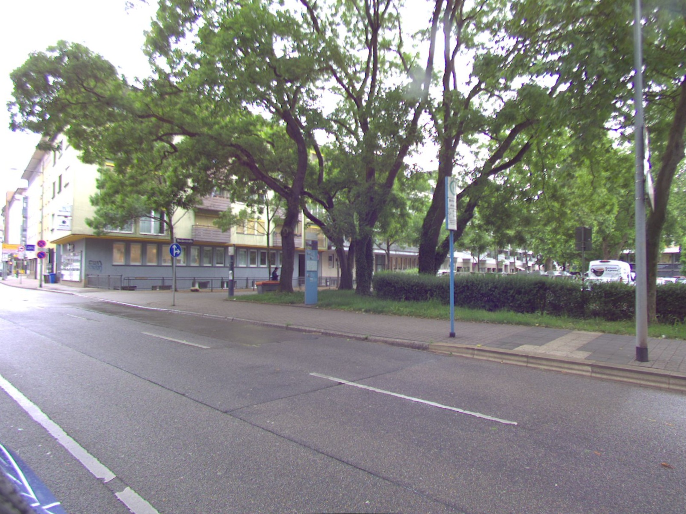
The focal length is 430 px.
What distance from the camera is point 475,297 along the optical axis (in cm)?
1468

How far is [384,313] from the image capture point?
13725mm

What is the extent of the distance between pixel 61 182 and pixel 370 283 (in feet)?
99.1

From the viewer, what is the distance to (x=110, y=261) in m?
33.9

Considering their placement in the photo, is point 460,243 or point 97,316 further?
point 460,243

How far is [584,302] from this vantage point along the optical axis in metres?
12.8

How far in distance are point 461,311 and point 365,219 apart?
828 cm

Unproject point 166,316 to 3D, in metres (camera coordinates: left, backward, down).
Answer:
(6.06, -14.98, 2.00)

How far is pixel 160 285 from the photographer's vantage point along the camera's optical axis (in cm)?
3684

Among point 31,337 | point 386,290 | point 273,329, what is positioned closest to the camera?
point 31,337

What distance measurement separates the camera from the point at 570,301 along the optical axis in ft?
41.6

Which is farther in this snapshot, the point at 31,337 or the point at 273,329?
the point at 273,329

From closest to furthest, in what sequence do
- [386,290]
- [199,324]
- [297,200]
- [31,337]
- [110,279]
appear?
[31,337]
[199,324]
[386,290]
[297,200]
[110,279]

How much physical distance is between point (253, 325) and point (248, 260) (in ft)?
104

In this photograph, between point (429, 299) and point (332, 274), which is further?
point (332, 274)

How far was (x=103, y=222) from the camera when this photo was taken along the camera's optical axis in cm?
2793

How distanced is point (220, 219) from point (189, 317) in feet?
89.7

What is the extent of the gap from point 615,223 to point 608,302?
146 ft

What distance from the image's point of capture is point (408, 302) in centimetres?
1437

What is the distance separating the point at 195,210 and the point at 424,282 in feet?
71.0

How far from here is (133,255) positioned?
3536 cm

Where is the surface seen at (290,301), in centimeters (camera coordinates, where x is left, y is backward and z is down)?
(211, -1752, 175)

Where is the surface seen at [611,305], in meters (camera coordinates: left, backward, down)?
(-7.68, -12.01, 1.34)
